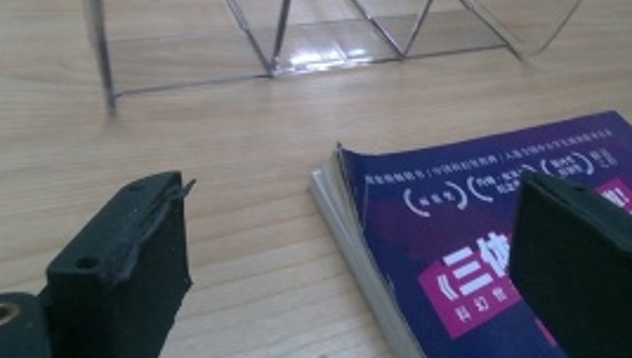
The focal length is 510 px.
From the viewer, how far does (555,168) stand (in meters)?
0.241

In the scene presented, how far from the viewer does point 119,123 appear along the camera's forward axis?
0.722ft

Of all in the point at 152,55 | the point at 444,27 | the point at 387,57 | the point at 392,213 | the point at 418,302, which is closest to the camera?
the point at 418,302

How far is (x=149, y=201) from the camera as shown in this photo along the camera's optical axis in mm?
86

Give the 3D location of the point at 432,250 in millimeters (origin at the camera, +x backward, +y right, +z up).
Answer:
(-193, 43, -27)

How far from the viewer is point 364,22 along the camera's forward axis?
12.17 inches

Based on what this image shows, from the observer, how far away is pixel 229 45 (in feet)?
0.883

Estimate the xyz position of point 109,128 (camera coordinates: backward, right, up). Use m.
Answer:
(-0.218, -0.089, 0.022)

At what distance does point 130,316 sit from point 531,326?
15.4cm

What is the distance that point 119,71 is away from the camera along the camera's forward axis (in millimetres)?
240

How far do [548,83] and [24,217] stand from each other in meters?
0.280

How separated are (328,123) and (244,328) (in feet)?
0.361

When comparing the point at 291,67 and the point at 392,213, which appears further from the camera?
the point at 291,67

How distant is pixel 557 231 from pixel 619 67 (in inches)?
11.73

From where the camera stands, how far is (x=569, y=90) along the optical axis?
0.997ft

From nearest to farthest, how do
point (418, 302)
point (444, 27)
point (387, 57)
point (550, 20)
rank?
point (418, 302), point (387, 57), point (444, 27), point (550, 20)

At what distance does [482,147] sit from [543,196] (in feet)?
0.505

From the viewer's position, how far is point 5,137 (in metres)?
0.204

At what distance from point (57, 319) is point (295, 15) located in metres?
0.264

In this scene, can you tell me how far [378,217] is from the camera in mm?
196

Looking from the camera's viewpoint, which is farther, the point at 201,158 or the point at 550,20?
the point at 550,20

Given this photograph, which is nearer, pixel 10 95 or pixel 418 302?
pixel 418 302

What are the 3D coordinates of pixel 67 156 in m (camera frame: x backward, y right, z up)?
(-0.204, -0.101, 0.009)
